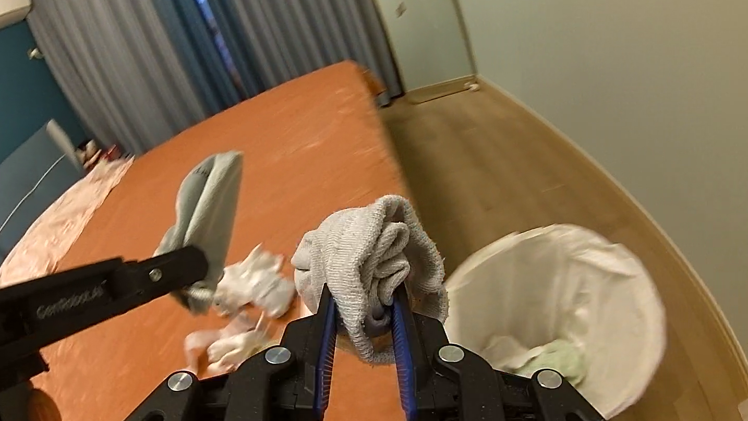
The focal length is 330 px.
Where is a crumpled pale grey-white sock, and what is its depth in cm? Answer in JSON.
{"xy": [368, 249], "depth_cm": 10.2}
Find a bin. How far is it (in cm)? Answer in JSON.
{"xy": [571, 296], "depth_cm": 37.8}
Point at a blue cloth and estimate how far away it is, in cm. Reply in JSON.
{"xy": [205, 197], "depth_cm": 16.3}
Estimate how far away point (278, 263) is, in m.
0.523
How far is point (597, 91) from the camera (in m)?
0.857
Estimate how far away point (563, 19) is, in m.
0.856
